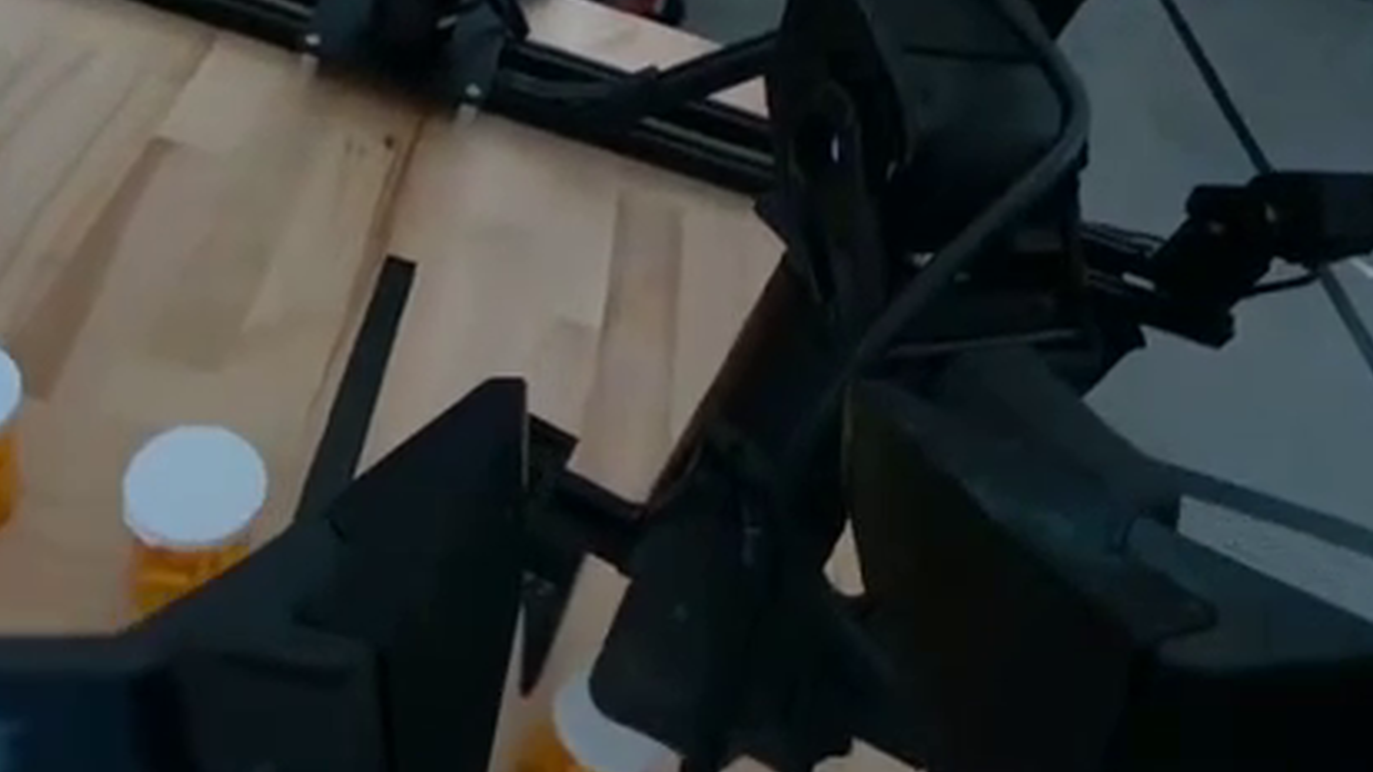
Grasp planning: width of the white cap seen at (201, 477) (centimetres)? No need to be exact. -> about 4 cm
